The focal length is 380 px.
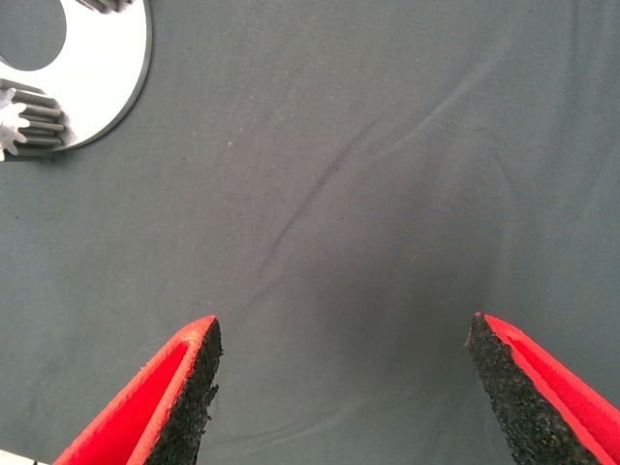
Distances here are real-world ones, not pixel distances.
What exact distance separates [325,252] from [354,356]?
70 mm

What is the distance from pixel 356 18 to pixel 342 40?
0.013 m

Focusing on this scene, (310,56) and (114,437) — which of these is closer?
(114,437)

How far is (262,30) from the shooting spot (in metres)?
0.205

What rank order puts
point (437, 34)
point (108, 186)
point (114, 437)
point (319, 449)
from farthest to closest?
point (319, 449) → point (108, 186) → point (437, 34) → point (114, 437)

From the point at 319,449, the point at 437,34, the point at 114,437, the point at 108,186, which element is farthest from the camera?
the point at 319,449

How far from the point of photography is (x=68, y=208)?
22.5 centimetres

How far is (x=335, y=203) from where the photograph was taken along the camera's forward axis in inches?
8.76

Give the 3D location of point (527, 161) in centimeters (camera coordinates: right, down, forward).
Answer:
(12.4, -4.5, 21.4)

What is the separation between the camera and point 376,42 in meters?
0.204

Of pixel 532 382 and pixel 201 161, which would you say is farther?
pixel 201 161

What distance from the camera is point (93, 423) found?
63mm

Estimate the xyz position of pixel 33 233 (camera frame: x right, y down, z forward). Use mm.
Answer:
(-174, -3, 229)

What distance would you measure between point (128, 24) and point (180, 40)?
2.7cm

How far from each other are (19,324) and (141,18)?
204mm

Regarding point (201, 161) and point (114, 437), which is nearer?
point (114, 437)

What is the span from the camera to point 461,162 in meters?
0.215

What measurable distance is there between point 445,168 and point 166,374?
0.189 m

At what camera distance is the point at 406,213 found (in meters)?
0.222

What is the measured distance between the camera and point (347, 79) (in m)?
0.209

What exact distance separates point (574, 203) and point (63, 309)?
1.057 feet

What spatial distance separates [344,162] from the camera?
0.218 m

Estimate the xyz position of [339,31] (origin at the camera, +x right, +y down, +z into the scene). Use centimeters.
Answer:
(1.4, -11.4, 20.4)
